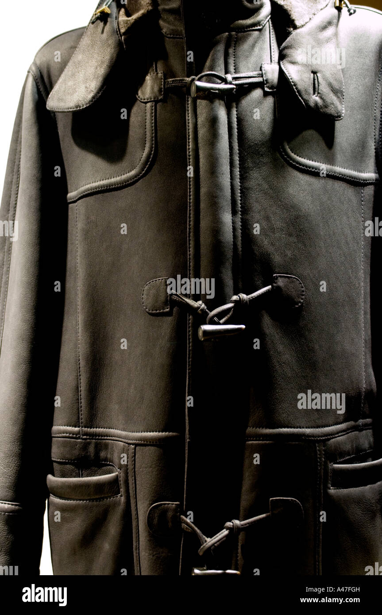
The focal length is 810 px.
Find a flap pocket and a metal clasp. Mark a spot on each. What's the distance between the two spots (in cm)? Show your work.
Flap pocket: at (84, 487), depth ≈ 118.3 cm
Metal clasp: at (218, 331), depth ≈ 110.4 cm
Difference across the image ≈ 30.2 cm
Depth difference = 118.3 - 110.4 = 7.9 cm
Straight-line distance = √(difference across the image² + depth difference²) = √(30.2² + 7.9²) = 31.2 cm
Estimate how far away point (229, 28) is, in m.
1.16
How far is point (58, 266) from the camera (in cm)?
127.6
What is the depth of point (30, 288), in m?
1.23
